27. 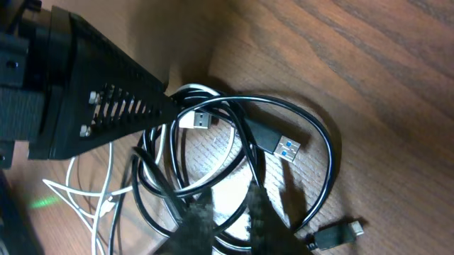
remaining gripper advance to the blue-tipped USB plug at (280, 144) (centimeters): 5.1
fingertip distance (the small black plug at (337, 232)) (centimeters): 7.9
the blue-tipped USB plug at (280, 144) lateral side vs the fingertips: right
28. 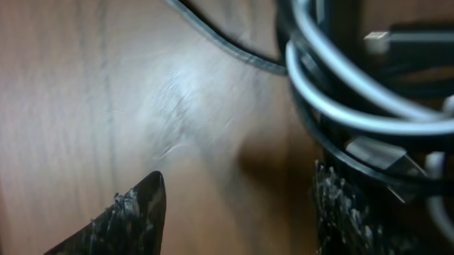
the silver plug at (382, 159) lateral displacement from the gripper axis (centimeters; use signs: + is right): +4.9
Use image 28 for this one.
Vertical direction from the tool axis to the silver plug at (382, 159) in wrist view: up
